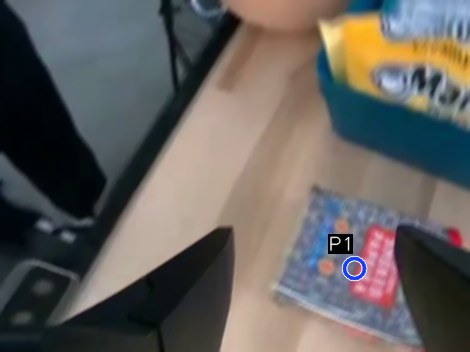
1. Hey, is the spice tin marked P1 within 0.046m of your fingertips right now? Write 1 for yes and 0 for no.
0
